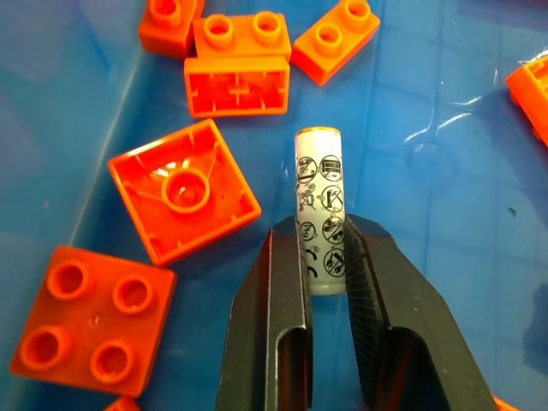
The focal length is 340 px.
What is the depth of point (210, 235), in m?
0.10
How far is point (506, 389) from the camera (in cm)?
10.9
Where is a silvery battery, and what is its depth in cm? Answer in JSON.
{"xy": [319, 175], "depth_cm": 10.2}
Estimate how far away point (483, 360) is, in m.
0.11
